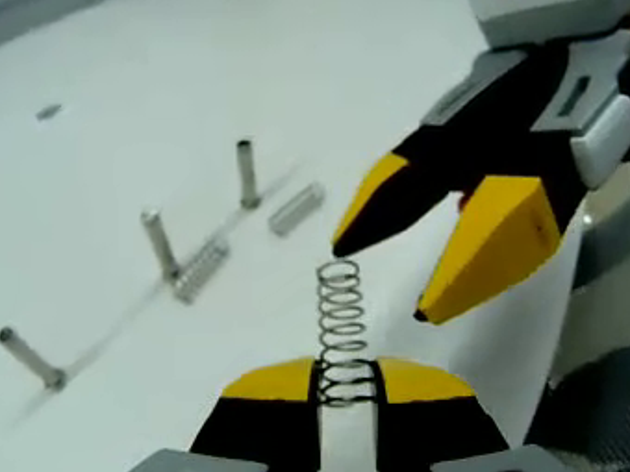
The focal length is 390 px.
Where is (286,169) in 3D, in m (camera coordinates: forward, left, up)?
(0.344, 0.026, 0.059)

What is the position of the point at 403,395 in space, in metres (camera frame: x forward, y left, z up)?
(0.089, -0.021, -0.039)

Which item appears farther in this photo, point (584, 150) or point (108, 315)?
point (108, 315)

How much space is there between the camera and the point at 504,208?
104 millimetres

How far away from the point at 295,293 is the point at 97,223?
6.98 inches

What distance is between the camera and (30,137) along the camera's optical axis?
14.88 inches

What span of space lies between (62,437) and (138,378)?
67mm

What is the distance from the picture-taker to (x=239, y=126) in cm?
39.0

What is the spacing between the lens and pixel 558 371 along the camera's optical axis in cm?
23.4

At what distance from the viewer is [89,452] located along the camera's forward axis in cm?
17.3

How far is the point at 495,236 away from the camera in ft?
0.343

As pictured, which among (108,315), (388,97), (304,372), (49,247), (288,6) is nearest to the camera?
(304,372)

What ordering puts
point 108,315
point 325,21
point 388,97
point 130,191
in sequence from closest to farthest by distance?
1. point 108,315
2. point 130,191
3. point 388,97
4. point 325,21

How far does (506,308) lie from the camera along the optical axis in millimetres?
244

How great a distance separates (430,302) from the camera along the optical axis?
4.19 inches

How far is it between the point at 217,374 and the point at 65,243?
0.172m

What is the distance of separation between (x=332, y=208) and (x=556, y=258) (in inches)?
7.36

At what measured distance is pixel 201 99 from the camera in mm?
430

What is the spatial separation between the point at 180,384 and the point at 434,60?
540mm

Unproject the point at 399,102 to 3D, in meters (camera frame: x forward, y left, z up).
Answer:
(0.429, -0.098, 0.153)

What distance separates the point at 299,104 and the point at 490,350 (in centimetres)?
32.4

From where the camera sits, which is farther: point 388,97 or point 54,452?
point 388,97

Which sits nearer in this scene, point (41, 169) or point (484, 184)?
point (484, 184)
